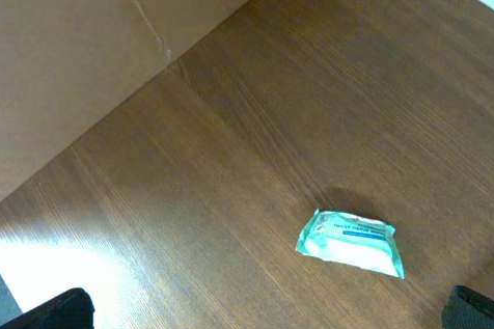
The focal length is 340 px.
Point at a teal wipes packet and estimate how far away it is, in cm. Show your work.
Location: (351, 241)
Opposite edges: (303, 229), (398, 251)
Size in the image = √((398 − 303)² + (251 − 229)²) = 98 px
Real size ≈ 11.3 cm
Depth = focal length × real size / size in the image = 340 × 11.3 / 98 = 39.2 cm
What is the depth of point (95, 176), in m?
0.499
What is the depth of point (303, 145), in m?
0.480
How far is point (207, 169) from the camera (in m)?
0.484
